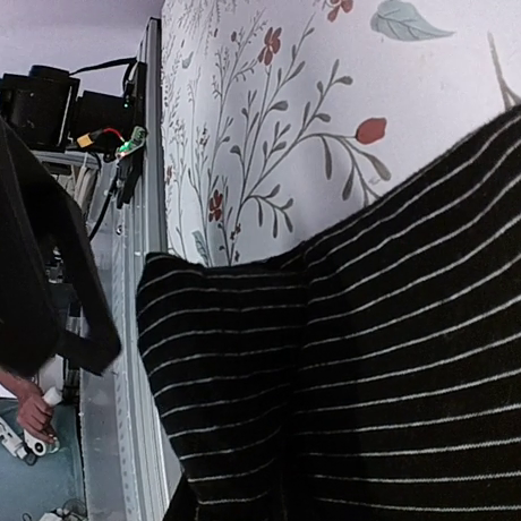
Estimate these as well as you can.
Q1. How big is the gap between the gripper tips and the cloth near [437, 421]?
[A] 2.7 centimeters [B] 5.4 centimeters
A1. [B] 5.4 centimeters

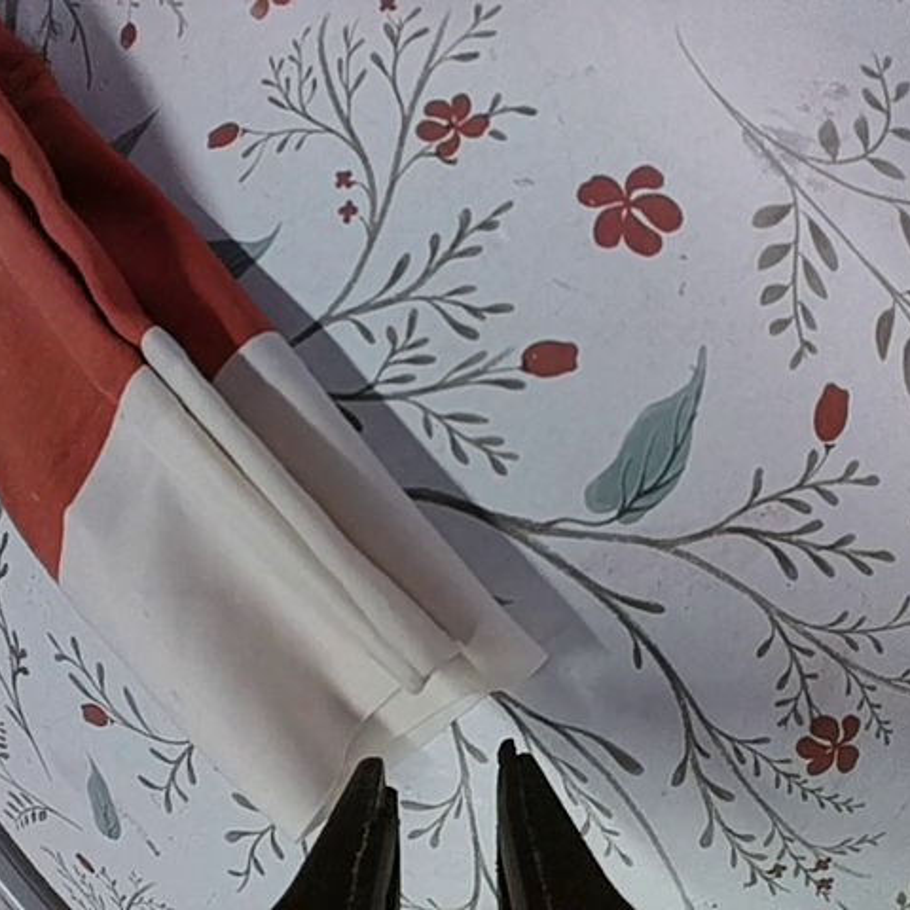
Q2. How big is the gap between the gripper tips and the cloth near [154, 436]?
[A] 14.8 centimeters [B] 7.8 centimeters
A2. [B] 7.8 centimeters

